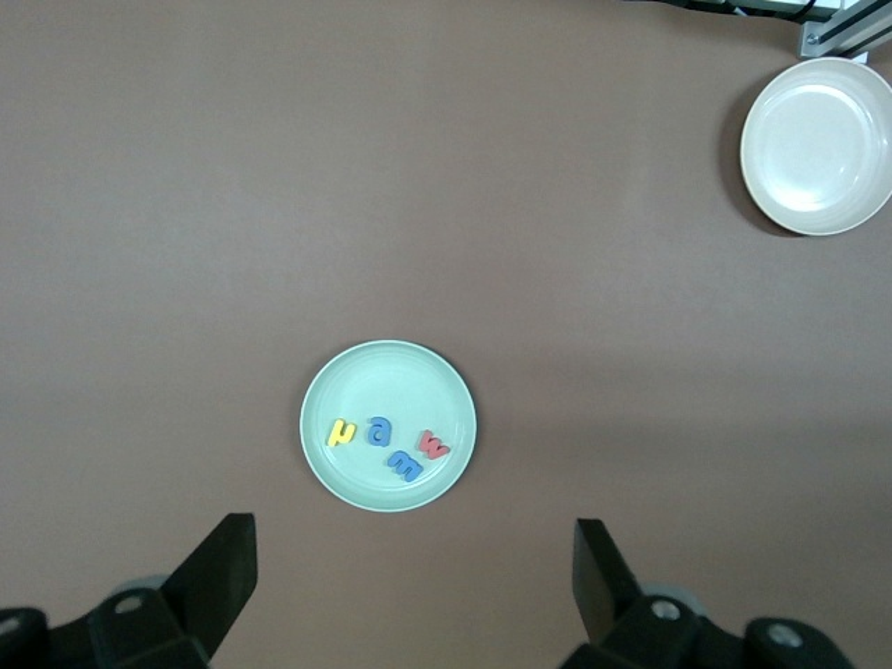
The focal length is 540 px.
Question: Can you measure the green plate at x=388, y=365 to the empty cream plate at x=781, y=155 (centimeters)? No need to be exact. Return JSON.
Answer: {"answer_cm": 53}

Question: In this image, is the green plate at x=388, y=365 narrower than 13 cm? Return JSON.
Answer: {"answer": false}

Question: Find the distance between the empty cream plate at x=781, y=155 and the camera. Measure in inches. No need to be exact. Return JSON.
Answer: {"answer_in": 25}

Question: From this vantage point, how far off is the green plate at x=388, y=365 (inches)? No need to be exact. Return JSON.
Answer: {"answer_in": 25}

